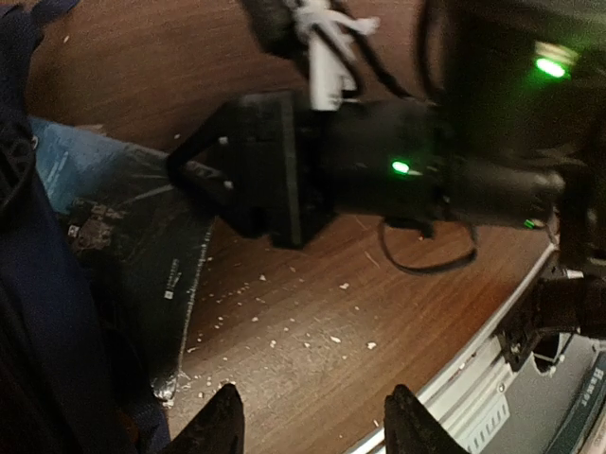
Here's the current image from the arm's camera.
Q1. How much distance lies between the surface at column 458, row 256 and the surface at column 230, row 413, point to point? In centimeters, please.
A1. 27.0 centimeters.

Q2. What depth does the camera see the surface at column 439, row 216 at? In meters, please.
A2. 0.130 meters.

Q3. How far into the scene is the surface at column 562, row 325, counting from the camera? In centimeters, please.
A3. 28.3 centimeters.

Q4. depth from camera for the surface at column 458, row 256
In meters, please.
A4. 0.293 meters.

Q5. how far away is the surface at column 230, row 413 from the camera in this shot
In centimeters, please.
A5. 8.7 centimeters.

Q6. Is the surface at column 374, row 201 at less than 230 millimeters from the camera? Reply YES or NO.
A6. YES.

